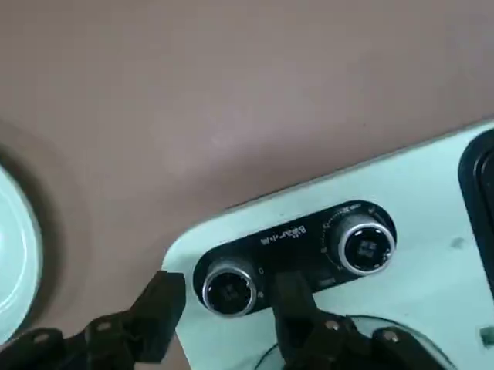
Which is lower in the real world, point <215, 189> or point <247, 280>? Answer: Point <215, 189>.
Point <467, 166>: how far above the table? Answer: 6 centimeters.
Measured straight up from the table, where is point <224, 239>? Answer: 6 centimeters.
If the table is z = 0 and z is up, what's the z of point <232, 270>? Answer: 7 centimeters.
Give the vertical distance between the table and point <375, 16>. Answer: 0 centimeters.
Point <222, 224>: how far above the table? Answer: 6 centimeters.
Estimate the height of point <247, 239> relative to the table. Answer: 6 centimeters.
